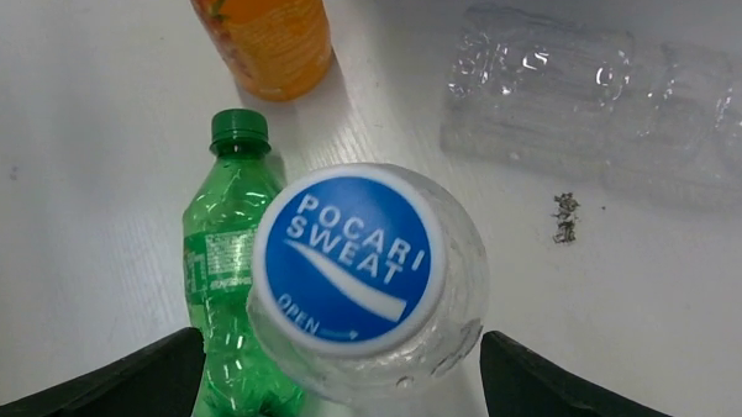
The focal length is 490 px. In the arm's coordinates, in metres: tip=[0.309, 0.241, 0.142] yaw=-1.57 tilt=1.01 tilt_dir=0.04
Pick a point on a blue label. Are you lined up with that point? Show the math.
Blue label: pixel (348, 258)
Where the gripper would land, going straight down: (338, 341)
Offset right in the image ≈ 0.010 m
Offset up in the image ≈ 0.011 m
Image right, in the arm's axes = (cos(yaw), sin(yaw)) = (cos(-1.57), sin(-1.57)) = (0.001, -1.000)
Image up, in the arm's axes = (-sin(yaw), cos(yaw)) = (1.000, 0.001)
Move = offset right · image right + offset up · image up = 0.010 · (0.001, -1.000) + 0.011 · (1.000, 0.001) = (0.011, -0.010) m
Goal = tip + move = (0.309, 0.241) + (0.011, -0.010) = (0.320, 0.231) m
Length of the move = √(0.011² + (-0.010)²) = 0.015 m
Lined up (within 0.02 m)? 0.015 < 0.02, so yes
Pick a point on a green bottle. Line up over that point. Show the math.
Green bottle: pixel (243, 386)
Where the gripper would land, going straight down: (338, 341)
Offset right in the image ≈ -0.052 m
Offset up in the image ≈ -0.021 m
Image right, in the arm's axes = (cos(yaw), sin(yaw)) = (cos(-1.57), sin(-1.57)) = (0.001, -1.000)
Image up, in the arm's axes = (-sin(yaw), cos(yaw)) = (1.000, 0.001)
Move = offset right · image right + offset up · image up = -0.052 · (0.001, -1.000) + (-0.021) · (1.000, 0.001) = (-0.021, 0.052) m
Goal = tip + move = (0.309, 0.241) + (-0.021, 0.052) = (0.288, 0.293) m
Length of the move = √((-0.021)² + 0.052²) = 0.056 m
Lined up before the move (within 0.02 m)? 0.056 ≥ 0.02, so no
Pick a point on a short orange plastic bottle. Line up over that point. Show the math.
Short orange plastic bottle: pixel (268, 32)
Where the gripper would land, going straight down: (338, 341)
Offset right in the image ≈ -0.042 m
Offset up in the image ≈ 0.147 m
Image right, in the arm's axes = (cos(yaw), sin(yaw)) = (cos(-1.57), sin(-1.57)) = (0.001, -1.000)
Image up, in the arm's axes = (-sin(yaw), cos(yaw)) = (1.000, 0.001)
Move = offset right · image right + offset up · image up = -0.042 · (0.001, -1.000) + 0.147 · (1.000, 0.001) = (0.147, 0.042) m
Goal = tip + move = (0.309, 0.241) + (0.147, 0.042) = (0.456, 0.283) m
Length of the move = √(0.147² + 0.042²) = 0.153 m
Lined up before the move (within 0.02 m)? 0.153 ≥ 0.02, so no
